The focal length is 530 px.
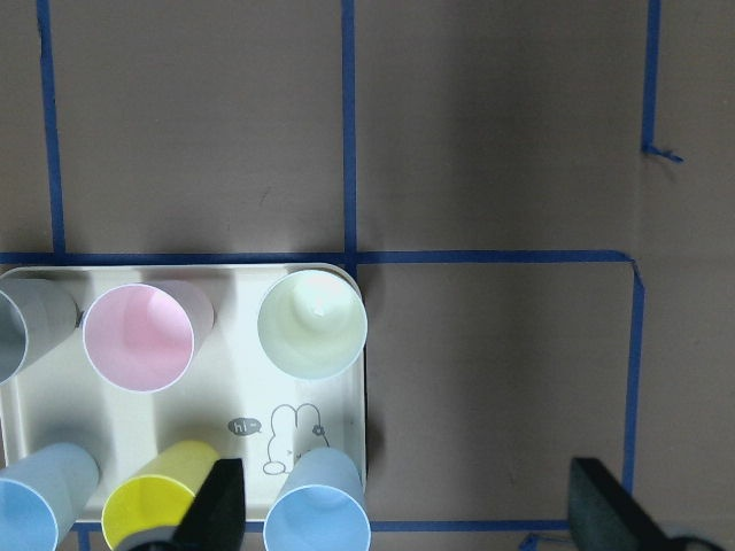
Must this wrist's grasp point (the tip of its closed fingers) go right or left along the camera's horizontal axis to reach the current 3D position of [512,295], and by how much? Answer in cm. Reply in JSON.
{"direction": "right", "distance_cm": 10.6}

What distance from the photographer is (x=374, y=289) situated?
443 millimetres

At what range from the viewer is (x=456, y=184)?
1.412 feet

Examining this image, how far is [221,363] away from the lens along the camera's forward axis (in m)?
0.449

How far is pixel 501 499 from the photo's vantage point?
1.534ft

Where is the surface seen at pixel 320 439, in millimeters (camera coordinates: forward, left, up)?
(459, 42, -139)

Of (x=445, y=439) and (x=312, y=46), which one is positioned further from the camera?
(x=445, y=439)

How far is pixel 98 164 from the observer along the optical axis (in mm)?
427

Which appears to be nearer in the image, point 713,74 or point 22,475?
point 22,475

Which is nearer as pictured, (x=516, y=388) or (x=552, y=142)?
(x=552, y=142)

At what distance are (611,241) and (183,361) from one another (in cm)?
35.6

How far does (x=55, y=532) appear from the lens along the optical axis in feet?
1.353

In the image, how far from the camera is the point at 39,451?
437 millimetres

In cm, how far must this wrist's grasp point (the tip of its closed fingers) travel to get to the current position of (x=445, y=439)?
31.5

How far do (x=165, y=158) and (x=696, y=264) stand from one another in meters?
0.442

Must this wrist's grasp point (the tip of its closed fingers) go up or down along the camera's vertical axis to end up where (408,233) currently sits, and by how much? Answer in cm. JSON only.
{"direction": "up", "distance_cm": 9.4}

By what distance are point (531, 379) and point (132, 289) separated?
12.75 inches

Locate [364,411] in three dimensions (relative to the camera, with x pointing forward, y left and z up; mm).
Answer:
(448, 5, -113)

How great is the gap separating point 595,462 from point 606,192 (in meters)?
0.341

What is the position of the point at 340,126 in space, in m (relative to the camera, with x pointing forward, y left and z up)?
(0.424, 0.024, 0.120)

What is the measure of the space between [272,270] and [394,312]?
0.107 meters

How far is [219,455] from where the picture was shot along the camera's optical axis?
1.508 feet

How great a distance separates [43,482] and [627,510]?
0.415 m

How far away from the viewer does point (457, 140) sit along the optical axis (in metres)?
0.425

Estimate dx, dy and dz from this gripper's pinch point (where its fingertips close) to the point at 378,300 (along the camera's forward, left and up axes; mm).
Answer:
(284, 6, 39)
